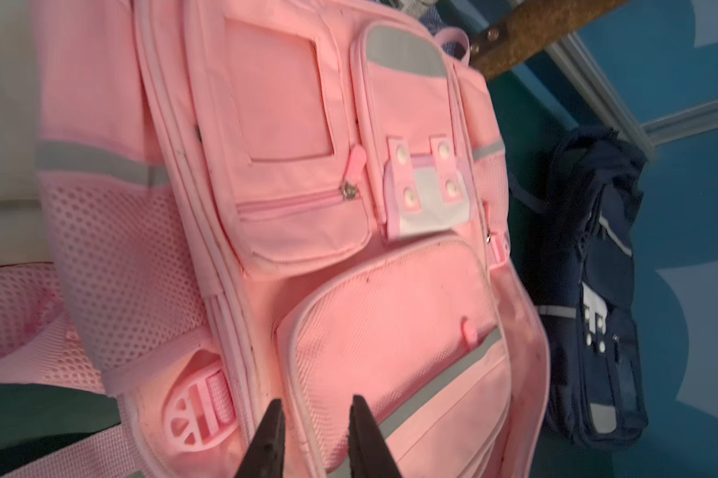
Before grasping the backpack at (581,264), does the gripper need to go left? no
Measured only along the gripper's pointing direction, how far away from the fingertips is the backpack at (581,264)? 257 mm
